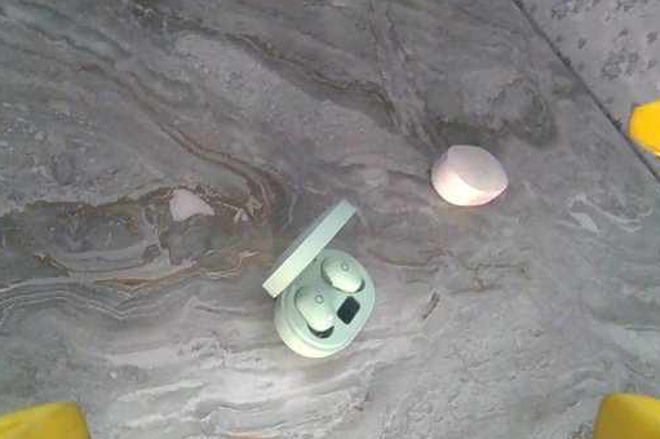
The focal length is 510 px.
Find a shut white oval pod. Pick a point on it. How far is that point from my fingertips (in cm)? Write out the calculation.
Where the fingertips would meet: at (337, 427), depth: about 9.3 cm
Shut white oval pod: at (470, 176), depth: about 34.7 cm
Ahead = object depth - fingertip depth = 34.7 - 9.3 = 25.4 cm
Right of the fingertips: about 9.5 cm
Down from the fingertips: about -7.7 cm
Total distance = sqrt(ahead^2 + right^2 + down^2) = sqrt(25.4^2 + 9.5^2 + (-7.7)^2) = 28.2 cm
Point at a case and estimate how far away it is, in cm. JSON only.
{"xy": [323, 295], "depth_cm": 23.4}
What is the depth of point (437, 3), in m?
0.545
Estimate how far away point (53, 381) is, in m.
0.180
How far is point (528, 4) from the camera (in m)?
0.746
